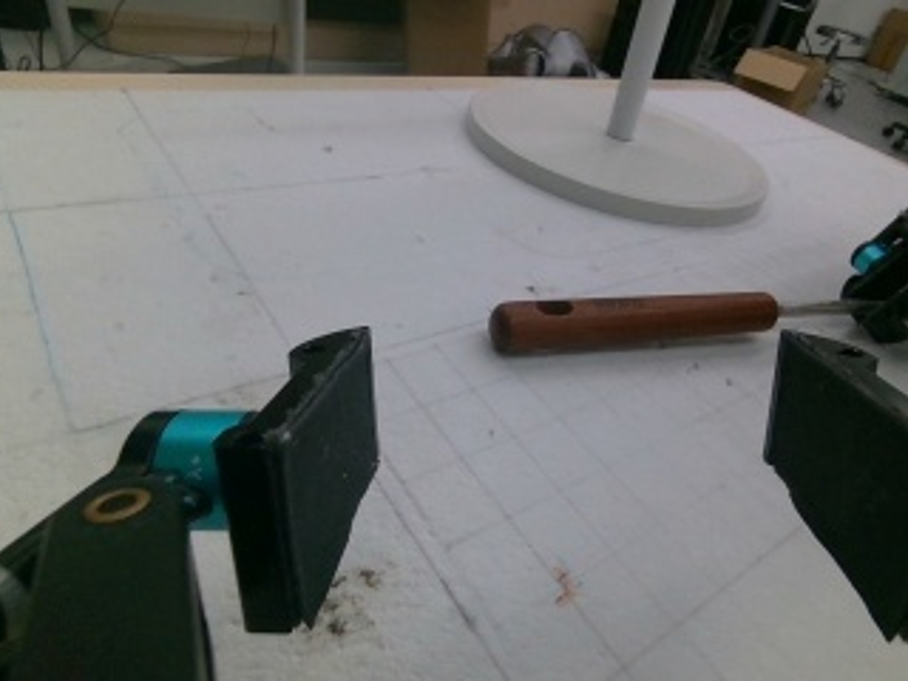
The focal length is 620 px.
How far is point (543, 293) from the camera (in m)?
0.27
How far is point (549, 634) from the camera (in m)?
0.15
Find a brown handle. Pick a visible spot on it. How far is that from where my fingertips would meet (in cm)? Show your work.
Where the fingertips would meet: pixel (566, 381), depth ≈ 11.4 cm
Brown handle: pixel (585, 322), depth ≈ 23.1 cm
Forward = object depth - fingertip depth = 23.1 - 11.4 = 11.7 cm
Right of the fingertips ≈ 1.7 cm
Down from the fingertips ≈ -1.4 cm
Straight-line distance = √(forward² + right² + down²) = √(11.7² + 1.7² + (-1.4)²) = 11.9 cm
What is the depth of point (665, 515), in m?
0.18
